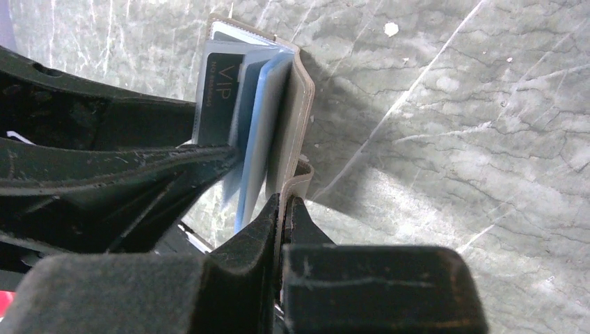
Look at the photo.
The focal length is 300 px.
| shallower of the spot at pixel x=351, y=162 and the spot at pixel x=417, y=35 | spot at pixel x=417, y=35 |
| range to the spot at pixel x=62, y=53 (millimeters) | 396 |
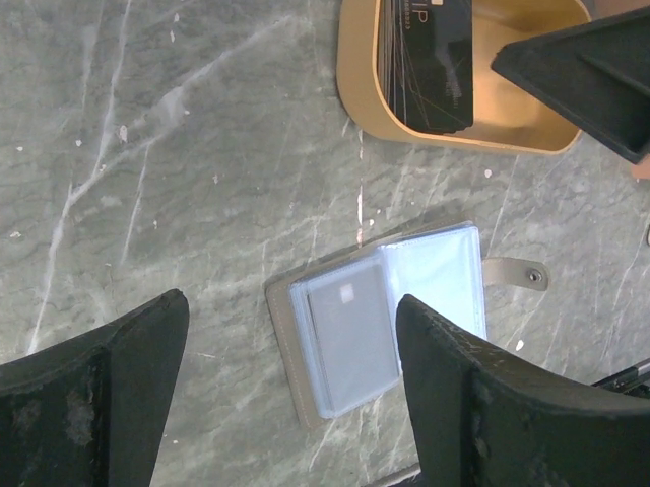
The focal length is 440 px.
| shallower of the spot at pixel x=425, y=278 and the spot at pixel x=551, y=240 | spot at pixel x=425, y=278 |
| range to the spot at pixel x=567, y=154 (millimeters) | 382 |
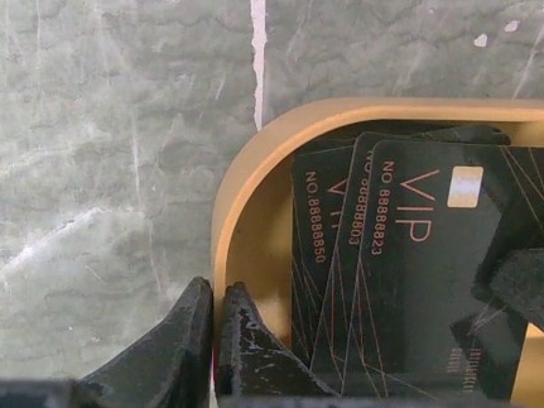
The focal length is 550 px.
| range to the spot at pixel x=379, y=75 (millimeters) | 166 |
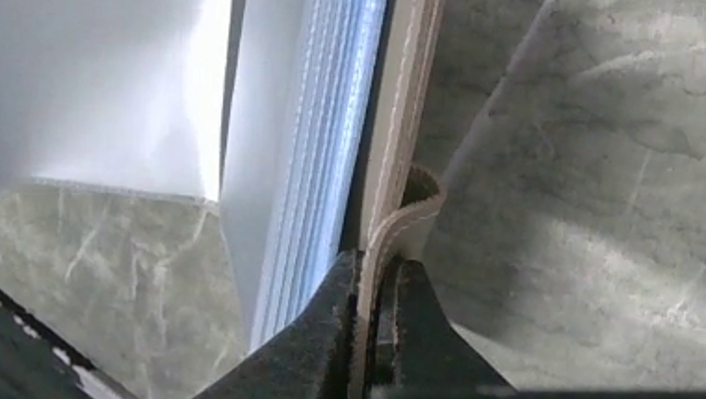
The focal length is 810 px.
| range to the spot at pixel x=521, y=78 (millimeters) | 160 |
